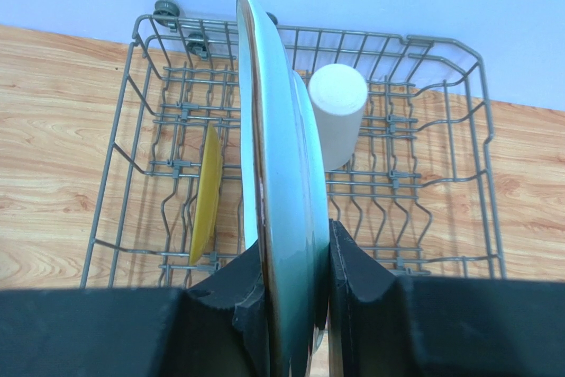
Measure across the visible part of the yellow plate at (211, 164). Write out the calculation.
Physical size ≈ 12.2 cm
Edges: (199, 258), (216, 132)
Size in the image = √((216 - 199)² + (258 - 132)²) = 127 px
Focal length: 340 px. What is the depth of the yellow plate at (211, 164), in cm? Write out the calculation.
Distance from the camera = focal length · physical size / size in the image = 340 · 12.2 / 127 = 32.7 cm
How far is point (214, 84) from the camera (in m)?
0.49
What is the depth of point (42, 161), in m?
0.43
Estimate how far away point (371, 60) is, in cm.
48.0
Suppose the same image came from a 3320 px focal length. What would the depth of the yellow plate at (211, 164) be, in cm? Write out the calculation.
Distance from the camera = focal length · physical size / size in the image = 3320 · 12.2 / 127 = 318.9 cm
